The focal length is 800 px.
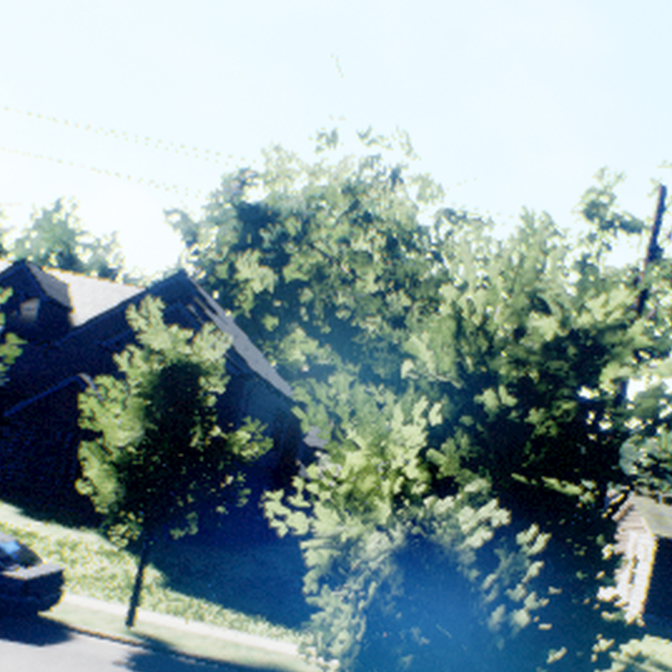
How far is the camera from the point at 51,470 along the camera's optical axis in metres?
34.1

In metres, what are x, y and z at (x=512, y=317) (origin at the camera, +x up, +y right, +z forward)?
(0.12, 1.60, 7.25)

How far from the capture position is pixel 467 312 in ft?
21.7

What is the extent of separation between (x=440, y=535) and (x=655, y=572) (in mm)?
31236

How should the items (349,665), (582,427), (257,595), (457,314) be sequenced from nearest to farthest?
(349,665) → (582,427) → (457,314) → (257,595)

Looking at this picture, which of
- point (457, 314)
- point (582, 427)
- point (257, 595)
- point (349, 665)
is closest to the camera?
point (349, 665)

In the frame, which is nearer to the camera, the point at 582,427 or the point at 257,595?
the point at 582,427

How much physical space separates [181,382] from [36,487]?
19.1 m

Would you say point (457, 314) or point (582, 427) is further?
point (457, 314)

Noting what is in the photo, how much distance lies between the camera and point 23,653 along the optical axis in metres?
14.3

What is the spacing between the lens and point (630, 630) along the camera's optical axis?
5.32 m

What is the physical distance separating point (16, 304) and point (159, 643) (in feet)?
90.1

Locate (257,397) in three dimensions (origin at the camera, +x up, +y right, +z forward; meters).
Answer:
(-2.78, -3.19, 33.44)

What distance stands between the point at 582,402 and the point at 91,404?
43.6 ft

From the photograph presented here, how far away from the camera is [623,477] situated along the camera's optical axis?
603 centimetres

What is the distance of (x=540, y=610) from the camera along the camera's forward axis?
19.3 feet

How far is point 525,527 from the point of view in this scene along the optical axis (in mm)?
5501

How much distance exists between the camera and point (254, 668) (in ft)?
52.5

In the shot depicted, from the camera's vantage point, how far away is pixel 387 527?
567 centimetres

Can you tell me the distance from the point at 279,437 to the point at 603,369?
113 feet

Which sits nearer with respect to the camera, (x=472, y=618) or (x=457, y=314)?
(x=472, y=618)

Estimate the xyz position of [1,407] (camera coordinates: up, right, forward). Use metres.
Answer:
(-3.48, -14.82, 36.54)

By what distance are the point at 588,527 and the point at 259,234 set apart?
7744 cm
